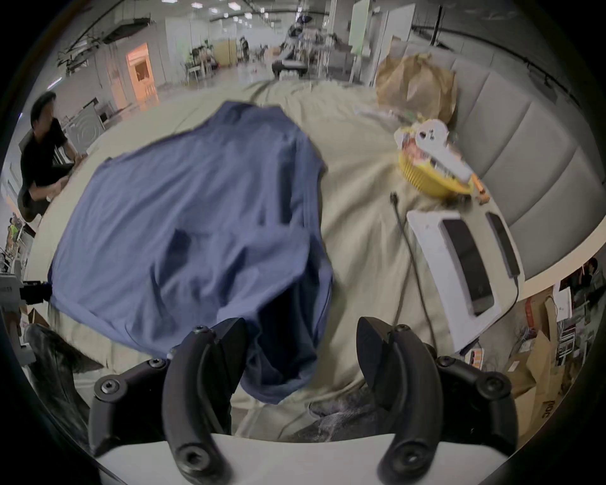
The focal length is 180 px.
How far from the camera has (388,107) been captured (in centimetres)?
43.0

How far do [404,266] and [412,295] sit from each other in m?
0.038

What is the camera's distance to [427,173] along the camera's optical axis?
0.760 ft

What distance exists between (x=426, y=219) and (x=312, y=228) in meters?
0.187

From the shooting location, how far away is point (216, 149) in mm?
297

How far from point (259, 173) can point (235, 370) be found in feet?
0.856

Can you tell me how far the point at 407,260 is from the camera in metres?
0.203

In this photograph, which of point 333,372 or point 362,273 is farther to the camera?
point 362,273

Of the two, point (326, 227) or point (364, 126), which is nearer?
point (326, 227)

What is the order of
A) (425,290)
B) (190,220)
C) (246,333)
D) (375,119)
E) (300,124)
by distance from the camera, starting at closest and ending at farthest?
(246,333), (425,290), (190,220), (300,124), (375,119)

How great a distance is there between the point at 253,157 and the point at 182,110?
0.525 meters

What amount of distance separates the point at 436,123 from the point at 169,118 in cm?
76.8

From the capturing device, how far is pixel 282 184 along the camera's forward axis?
0.243m

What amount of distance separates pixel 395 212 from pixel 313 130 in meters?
0.256

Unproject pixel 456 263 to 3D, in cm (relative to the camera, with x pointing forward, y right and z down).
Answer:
(19.8, 22.4, 3.0)

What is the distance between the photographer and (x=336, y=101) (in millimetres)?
470

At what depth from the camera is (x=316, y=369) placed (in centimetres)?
14.1

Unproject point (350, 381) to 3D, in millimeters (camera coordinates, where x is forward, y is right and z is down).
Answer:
(135, 45, 133)

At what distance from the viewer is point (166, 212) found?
0.218 metres

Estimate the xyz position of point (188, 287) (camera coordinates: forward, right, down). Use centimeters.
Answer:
(16.4, -12.3, 4.8)

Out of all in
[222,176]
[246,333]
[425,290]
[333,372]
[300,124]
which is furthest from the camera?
[300,124]

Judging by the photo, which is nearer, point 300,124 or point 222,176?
point 222,176

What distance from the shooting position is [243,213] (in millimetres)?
224
